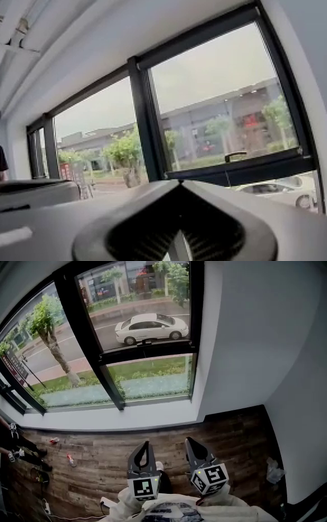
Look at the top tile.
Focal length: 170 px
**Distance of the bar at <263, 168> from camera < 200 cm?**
yep

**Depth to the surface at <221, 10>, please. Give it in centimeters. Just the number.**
76.0

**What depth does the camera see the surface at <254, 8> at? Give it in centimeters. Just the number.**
67.1

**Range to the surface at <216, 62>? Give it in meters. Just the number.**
0.885

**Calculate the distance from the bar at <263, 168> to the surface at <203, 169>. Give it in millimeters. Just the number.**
329

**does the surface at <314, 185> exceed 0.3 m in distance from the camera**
yep

